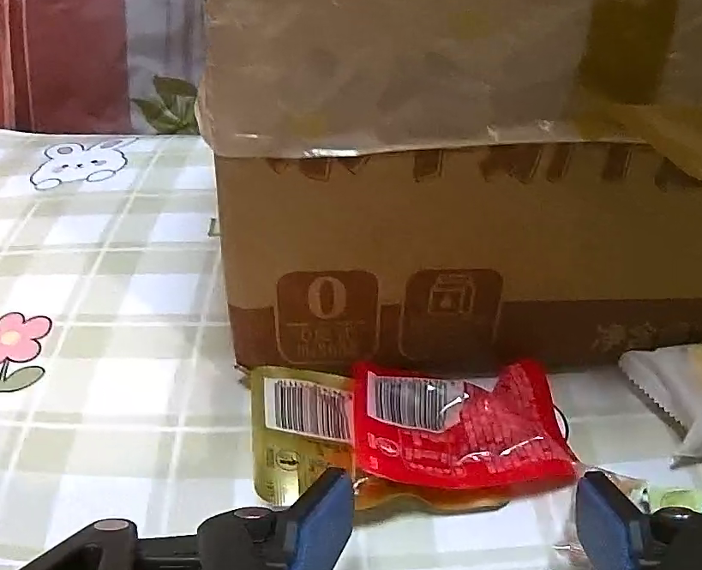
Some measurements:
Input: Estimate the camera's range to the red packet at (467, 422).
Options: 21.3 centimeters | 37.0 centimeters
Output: 21.3 centimeters
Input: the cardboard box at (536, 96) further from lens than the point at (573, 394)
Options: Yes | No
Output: No
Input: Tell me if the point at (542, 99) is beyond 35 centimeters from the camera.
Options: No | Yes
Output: No
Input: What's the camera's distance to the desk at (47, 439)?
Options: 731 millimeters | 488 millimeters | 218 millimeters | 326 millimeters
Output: 218 millimeters
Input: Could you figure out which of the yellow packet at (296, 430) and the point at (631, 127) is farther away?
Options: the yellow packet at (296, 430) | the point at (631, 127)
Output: the yellow packet at (296, 430)
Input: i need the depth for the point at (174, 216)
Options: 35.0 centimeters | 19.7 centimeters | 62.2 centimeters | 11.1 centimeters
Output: 35.0 centimeters
